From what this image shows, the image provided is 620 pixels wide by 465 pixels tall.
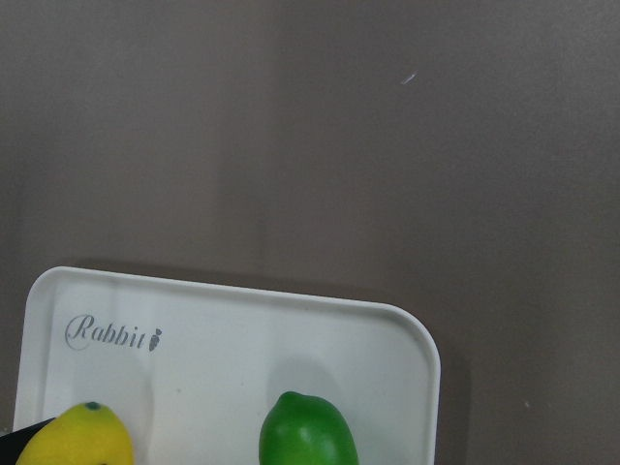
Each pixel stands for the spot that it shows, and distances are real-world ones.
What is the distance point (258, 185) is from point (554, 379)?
0.211 m

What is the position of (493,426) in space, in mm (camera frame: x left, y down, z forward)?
(-102, 109, 249)

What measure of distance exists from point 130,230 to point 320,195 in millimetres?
150

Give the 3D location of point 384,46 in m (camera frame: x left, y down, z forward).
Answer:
(-0.046, -0.117, 0.283)

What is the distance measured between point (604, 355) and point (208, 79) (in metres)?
0.300

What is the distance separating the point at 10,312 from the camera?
368 mm

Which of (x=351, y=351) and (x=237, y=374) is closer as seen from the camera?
(x=351, y=351)

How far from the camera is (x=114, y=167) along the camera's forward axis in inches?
13.57

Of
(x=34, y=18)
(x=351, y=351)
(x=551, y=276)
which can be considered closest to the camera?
(x=551, y=276)

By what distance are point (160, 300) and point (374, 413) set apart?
166mm

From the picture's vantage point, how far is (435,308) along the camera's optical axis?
263mm

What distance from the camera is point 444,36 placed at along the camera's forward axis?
27.2cm

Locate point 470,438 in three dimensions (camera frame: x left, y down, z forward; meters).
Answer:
(-0.090, 0.117, 0.252)

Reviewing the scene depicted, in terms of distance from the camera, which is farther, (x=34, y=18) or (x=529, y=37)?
(x=34, y=18)

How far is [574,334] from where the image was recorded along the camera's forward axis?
0.240 m

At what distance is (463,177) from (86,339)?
294 millimetres

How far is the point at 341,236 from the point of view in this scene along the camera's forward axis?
0.932 feet

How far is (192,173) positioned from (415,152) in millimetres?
157

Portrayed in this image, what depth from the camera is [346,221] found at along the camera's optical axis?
0.284 metres

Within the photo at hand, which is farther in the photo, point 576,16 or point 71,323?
point 71,323

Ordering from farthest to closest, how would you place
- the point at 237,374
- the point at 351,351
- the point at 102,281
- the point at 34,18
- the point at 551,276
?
the point at 34,18
the point at 102,281
the point at 237,374
the point at 351,351
the point at 551,276

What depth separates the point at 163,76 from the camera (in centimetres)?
33.6

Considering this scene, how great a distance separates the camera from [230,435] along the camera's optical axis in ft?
0.973
